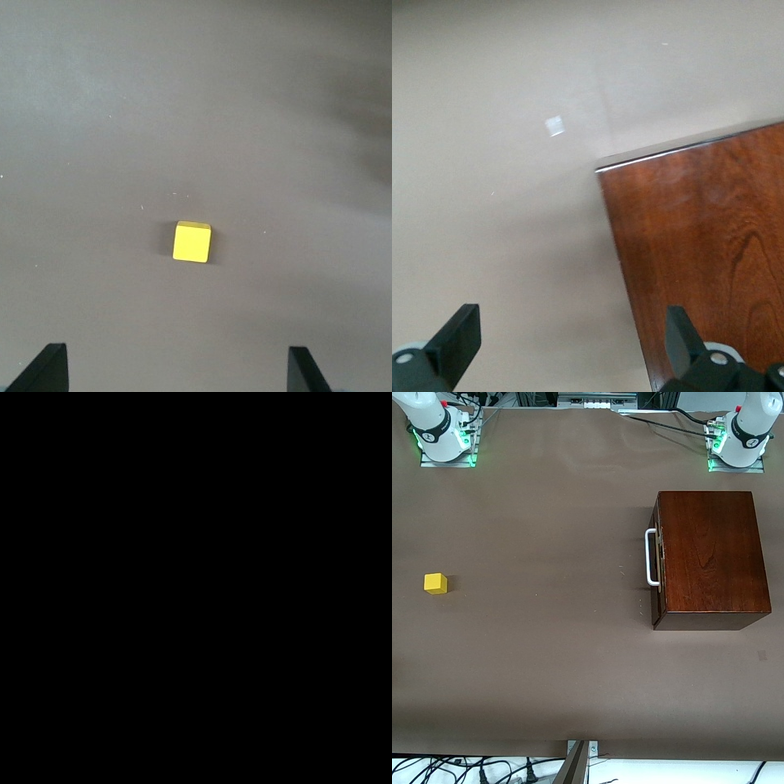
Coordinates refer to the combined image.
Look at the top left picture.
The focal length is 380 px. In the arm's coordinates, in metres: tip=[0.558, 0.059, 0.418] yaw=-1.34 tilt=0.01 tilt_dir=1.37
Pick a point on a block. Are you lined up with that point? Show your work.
Block: at (192, 243)
Going straight down, the gripper lands at: (198, 232)
Gap right in the picture ≈ -0.008 m
Gap up in the picture ≈ -0.016 m
Picture right, in the arm's axes = (cos(yaw), sin(yaw)) = (cos(-1.34), sin(-1.34)) = (0.229, -0.973)
Picture up, in the arm's axes = (-sin(yaw), cos(yaw)) = (0.973, 0.229)
Move = gap right × picture right + gap up × picture up = -0.008 × (0.229, -0.973) + (-0.016) × (0.973, 0.229) = (-0.017, 0.004) m
New position = tip + move = (0.558, 0.059) + (-0.017, 0.004) = (0.541, 0.063) m
Distance to move = √((-0.017)² + 0.004²) = 0.017 m
Lined up (within 0.02 m)? 0.017 < 0.02, so yes
